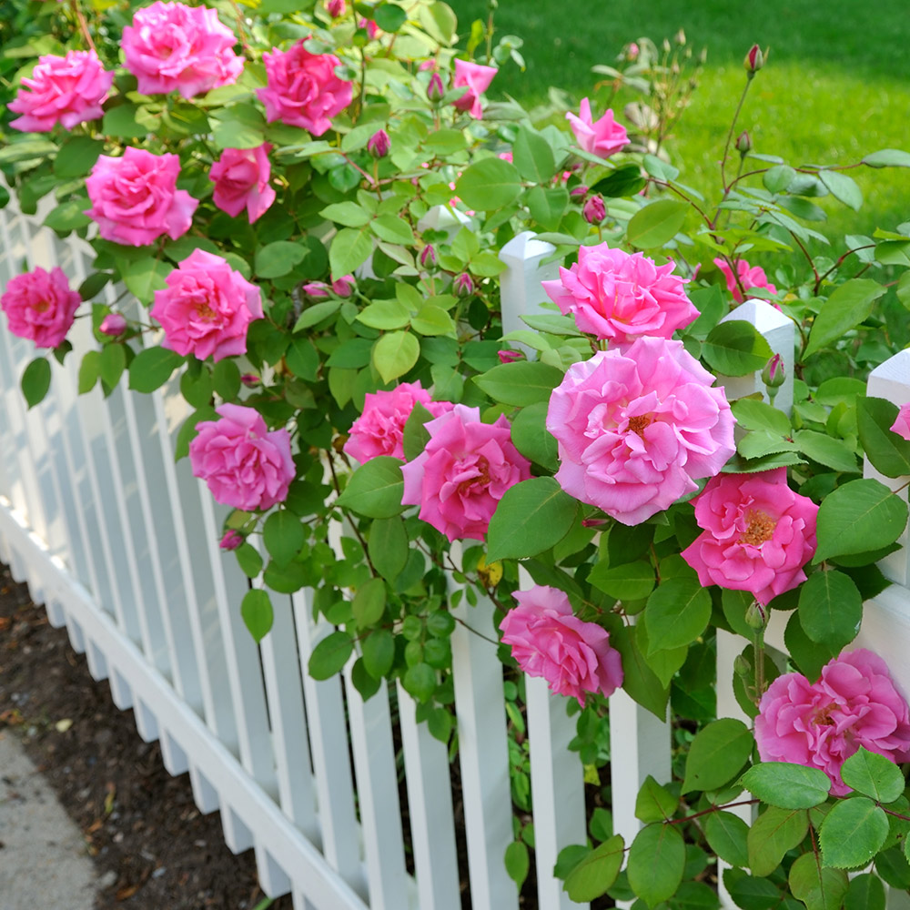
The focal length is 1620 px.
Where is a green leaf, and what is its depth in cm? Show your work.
Location: (787, 784)
Edge pixels: (740, 778), (829, 790)
Size in the image = sqrt((829 - 740)^2 + (790 - 778)^2) = 90 px
True size: about 4.8 cm
Depth = focal length * true size / size in the image = 1620 * 4.8 / 90 = 86.4 cm
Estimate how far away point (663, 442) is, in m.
0.835
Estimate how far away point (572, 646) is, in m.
1.046
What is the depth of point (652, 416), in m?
0.851
